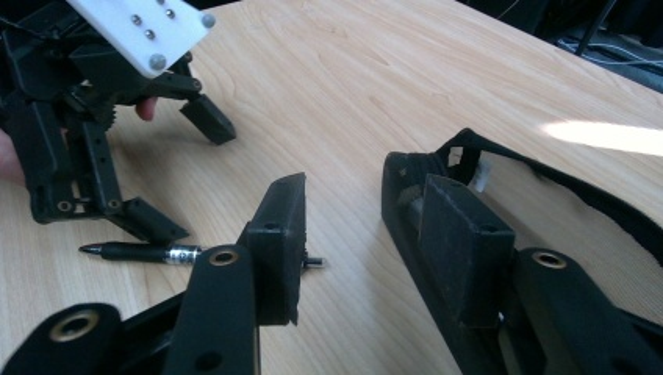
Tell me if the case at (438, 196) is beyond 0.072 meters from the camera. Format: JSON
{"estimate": true}

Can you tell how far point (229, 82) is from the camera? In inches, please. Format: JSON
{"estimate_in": 13.2}

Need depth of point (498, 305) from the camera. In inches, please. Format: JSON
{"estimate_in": 3.0}

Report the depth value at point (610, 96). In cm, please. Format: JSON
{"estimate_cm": 33.6}

